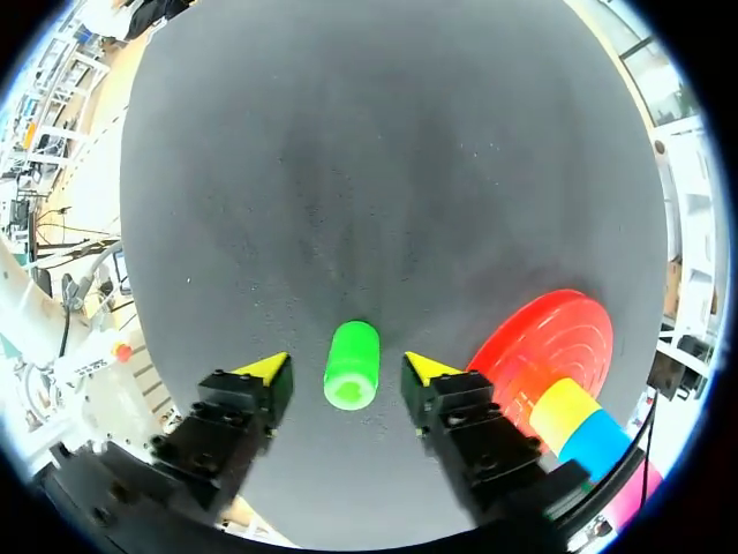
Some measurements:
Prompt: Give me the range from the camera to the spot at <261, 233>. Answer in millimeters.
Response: 138

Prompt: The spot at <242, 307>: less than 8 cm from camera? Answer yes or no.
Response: no

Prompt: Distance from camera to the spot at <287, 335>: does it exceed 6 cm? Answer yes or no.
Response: yes

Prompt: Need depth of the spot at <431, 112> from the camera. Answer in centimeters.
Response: 12.0

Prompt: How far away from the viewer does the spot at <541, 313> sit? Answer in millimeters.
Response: 118

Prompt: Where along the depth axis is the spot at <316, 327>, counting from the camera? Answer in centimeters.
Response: 14.3

